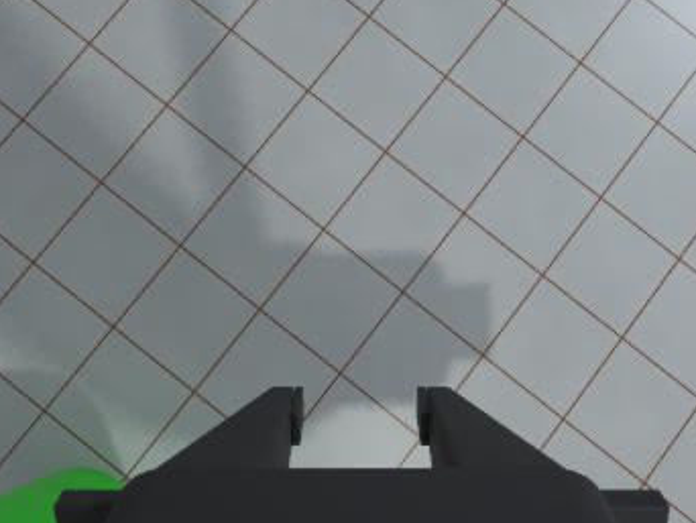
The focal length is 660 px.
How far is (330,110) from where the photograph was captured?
0.262 meters

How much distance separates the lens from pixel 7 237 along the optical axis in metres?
0.256

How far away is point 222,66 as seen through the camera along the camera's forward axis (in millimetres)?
261

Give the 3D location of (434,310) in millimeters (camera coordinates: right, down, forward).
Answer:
(34, 19, 261)

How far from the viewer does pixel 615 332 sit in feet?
0.864

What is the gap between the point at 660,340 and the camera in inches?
10.39

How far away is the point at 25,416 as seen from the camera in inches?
10.03

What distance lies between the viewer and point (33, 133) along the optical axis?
0.844ft

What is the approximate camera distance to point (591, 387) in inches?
10.33

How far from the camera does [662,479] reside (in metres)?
0.263
